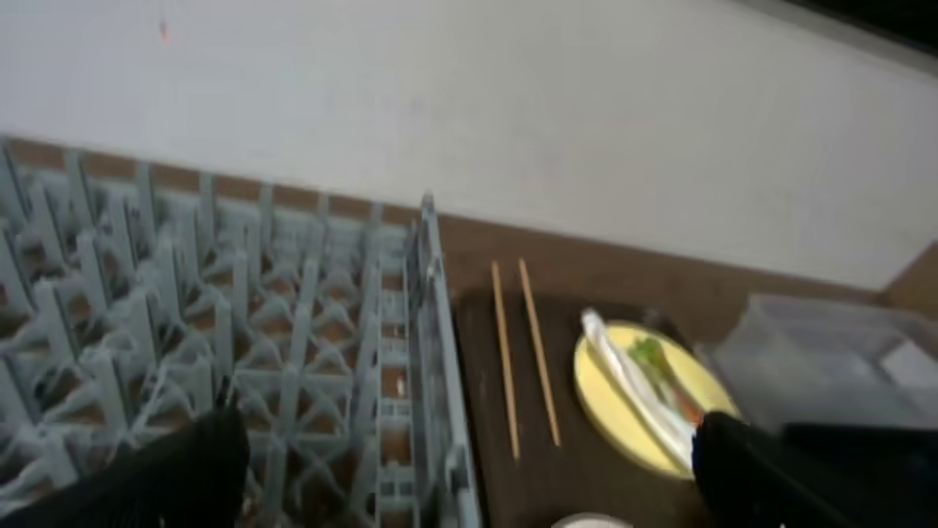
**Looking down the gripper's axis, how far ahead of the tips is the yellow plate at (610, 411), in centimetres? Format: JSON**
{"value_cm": 29.6}

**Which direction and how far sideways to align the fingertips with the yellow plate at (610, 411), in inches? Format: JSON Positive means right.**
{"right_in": 5.5}

